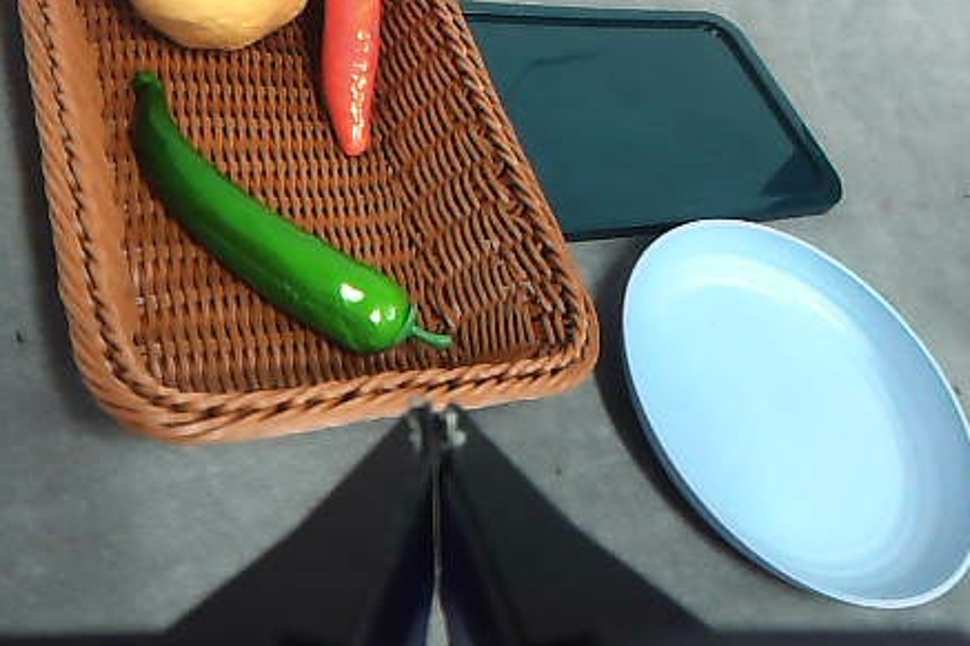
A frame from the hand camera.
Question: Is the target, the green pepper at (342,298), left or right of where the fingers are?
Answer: Left.

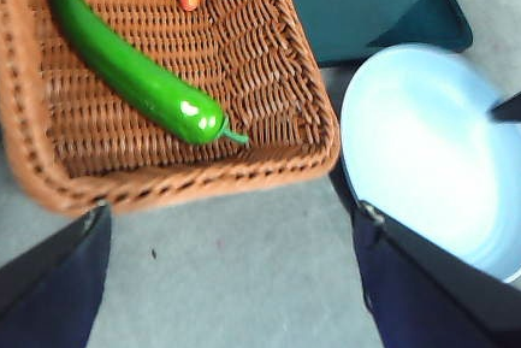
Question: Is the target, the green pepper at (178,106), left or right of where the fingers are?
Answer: Left.

